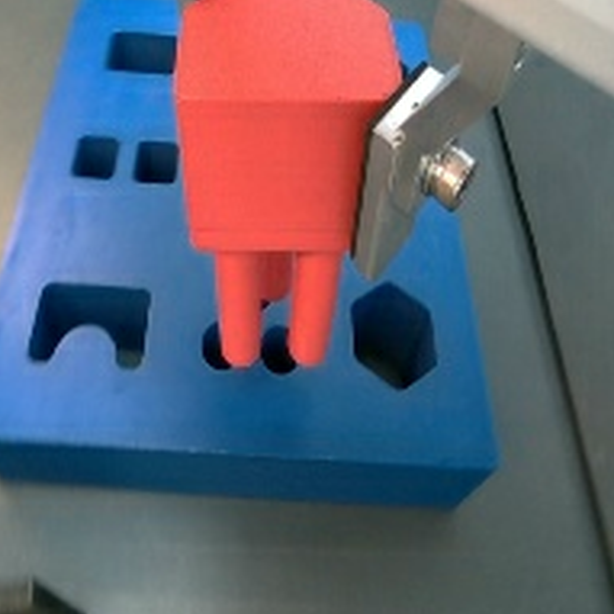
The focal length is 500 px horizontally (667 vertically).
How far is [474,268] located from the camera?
32.4 cm

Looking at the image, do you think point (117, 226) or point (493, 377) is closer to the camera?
point (117, 226)

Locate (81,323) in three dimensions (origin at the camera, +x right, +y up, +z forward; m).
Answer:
(-0.113, -0.006, 0.245)

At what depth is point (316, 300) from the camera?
0.159m

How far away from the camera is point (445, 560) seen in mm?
252

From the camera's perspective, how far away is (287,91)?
0.107m

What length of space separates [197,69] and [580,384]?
26.1cm

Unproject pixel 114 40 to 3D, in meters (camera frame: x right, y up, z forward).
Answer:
(-0.119, 0.124, 0.296)

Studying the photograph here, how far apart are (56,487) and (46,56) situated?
24.4 cm

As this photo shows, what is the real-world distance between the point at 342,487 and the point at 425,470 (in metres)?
0.039

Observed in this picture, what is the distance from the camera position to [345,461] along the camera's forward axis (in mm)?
213

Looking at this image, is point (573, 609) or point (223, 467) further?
point (573, 609)

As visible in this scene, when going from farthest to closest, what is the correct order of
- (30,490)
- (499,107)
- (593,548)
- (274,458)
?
1. (499,107)
2. (593,548)
3. (30,490)
4. (274,458)

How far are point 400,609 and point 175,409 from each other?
12.6 cm

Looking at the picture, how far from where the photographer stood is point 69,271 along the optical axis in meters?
0.227

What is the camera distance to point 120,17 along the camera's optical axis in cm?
30.0

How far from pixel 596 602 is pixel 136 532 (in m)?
0.221

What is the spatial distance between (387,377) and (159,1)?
227 millimetres

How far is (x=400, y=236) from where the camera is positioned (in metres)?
0.129

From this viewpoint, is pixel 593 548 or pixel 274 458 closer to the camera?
pixel 274 458

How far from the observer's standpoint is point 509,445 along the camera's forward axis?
280 millimetres

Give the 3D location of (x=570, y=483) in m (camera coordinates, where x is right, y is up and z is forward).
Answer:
(0.138, -0.070, 0.277)

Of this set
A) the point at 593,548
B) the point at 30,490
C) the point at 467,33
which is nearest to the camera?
the point at 467,33
